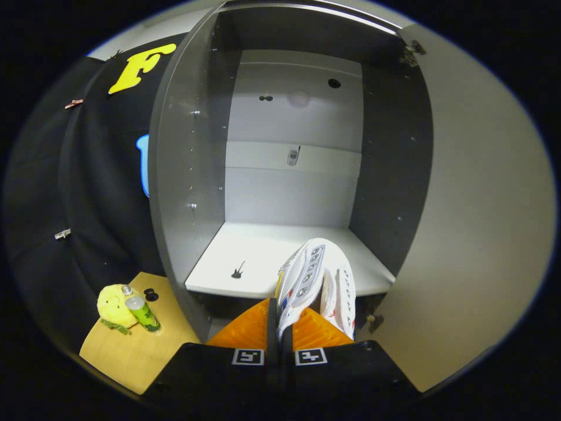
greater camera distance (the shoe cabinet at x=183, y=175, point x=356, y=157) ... Point x=356, y=157
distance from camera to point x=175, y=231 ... 22.0 cm
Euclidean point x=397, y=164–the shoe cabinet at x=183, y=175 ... 35.3 cm
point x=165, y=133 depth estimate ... 17.1 cm
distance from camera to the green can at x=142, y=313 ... 29.9 cm
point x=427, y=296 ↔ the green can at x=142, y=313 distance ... 55.5 cm
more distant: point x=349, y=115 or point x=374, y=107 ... Point x=349, y=115
